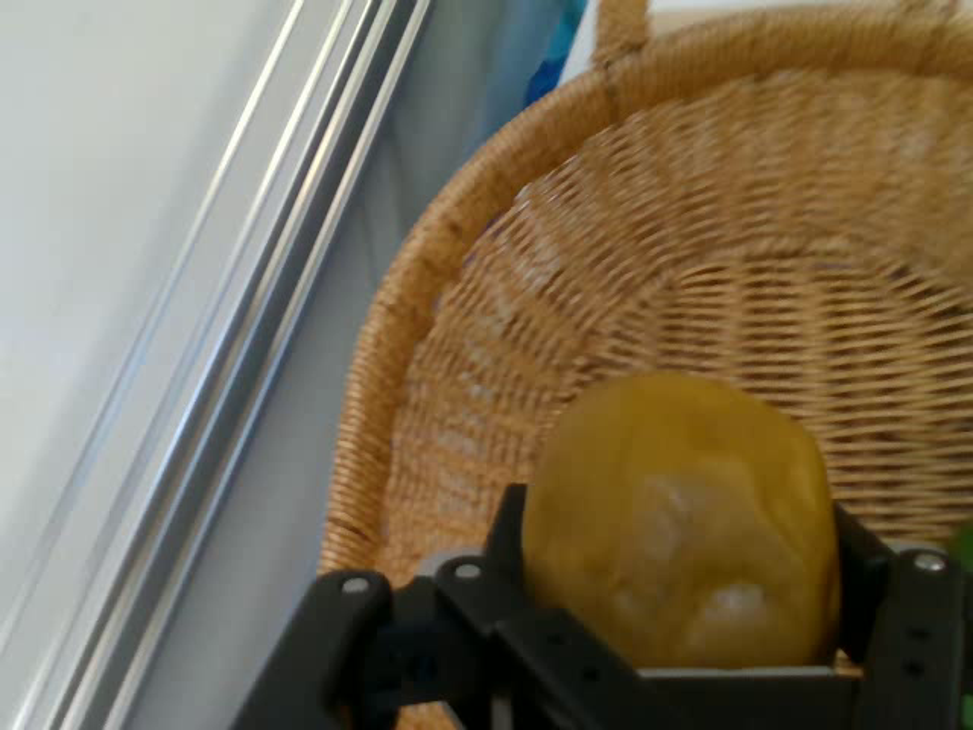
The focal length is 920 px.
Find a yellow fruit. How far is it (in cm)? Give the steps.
Location: (681, 526)
Edge pixels: (523, 520), (833, 520)
Span in pixels = 833 − 523 = 310 px
Real span ≈ 4.9 cm
Distance from the camera = focal length × real span / span in pixels = 920 × 4.9 / 310 = 14.5 cm
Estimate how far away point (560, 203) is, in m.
0.330
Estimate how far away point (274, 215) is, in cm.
46.2
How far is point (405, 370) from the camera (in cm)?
30.8
